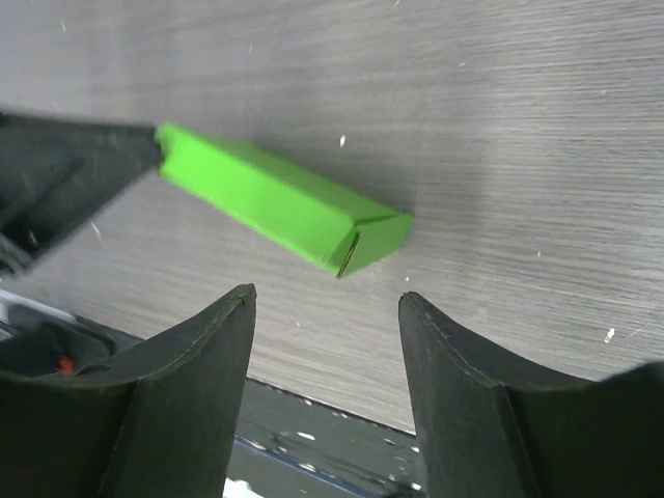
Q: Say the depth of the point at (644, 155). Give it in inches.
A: around 7.5 in
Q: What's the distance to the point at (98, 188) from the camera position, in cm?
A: around 20.0 cm
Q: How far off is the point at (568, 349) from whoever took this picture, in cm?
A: around 21.9 cm
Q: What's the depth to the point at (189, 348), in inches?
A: around 3.4 in
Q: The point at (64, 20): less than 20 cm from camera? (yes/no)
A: no
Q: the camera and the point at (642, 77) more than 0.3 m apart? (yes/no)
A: no
